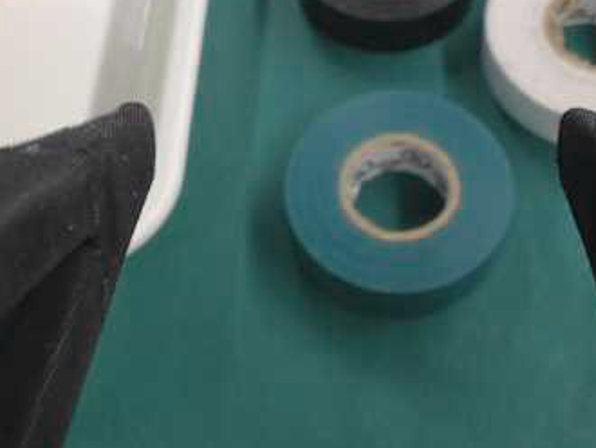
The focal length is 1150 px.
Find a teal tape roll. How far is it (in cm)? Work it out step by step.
Pixel: (387, 130)
Edges: (286, 196), (513, 196)
Size in the image = 513 − 286 = 227 px
Physical size ≈ 6.9 cm
Depth = focal length × physical size / size in the image = 1150 × 6.9 / 227 = 35.0 cm
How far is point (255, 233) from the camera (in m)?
0.36
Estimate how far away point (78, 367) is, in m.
0.14
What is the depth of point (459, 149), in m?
0.36
